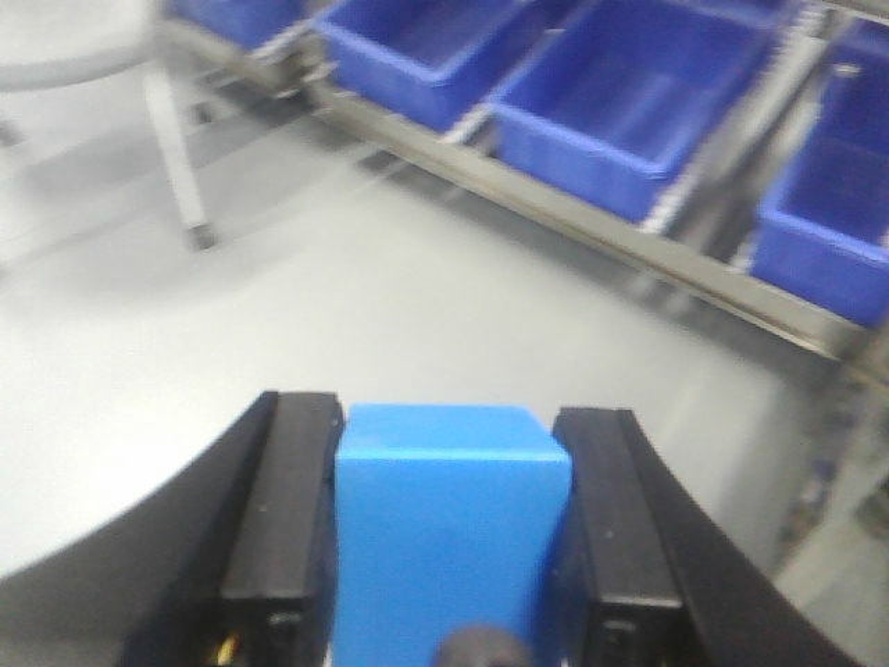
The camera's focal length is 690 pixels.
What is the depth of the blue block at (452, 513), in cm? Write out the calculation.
Real span ≈ 3.6 cm
Edges: (450, 632), (454, 407)
Span in the image = √((454 - 450)² + (632 - 407)²) = 225 px
Depth = focal length × real span / span in the image = 690 × 3.6 / 225 = 11.0 cm
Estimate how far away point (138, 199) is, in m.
1.581
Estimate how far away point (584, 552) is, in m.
0.092
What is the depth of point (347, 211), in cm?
156.6
